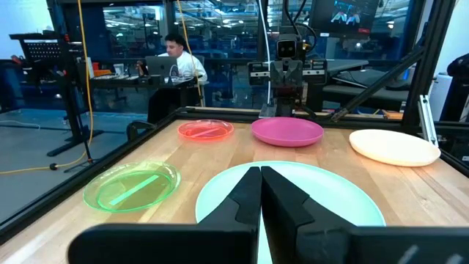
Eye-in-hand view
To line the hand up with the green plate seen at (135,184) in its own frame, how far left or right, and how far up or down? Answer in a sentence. In the gripper's frame, pointing the fingers straight at the green plate seen at (135,184) calls for a shift of 18.8 cm to the left and 16.9 cm down.
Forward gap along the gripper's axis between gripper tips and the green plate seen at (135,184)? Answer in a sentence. Measured along the approach axis, the fingertips are short of the green plate seen at (135,184) by 26.3 cm.
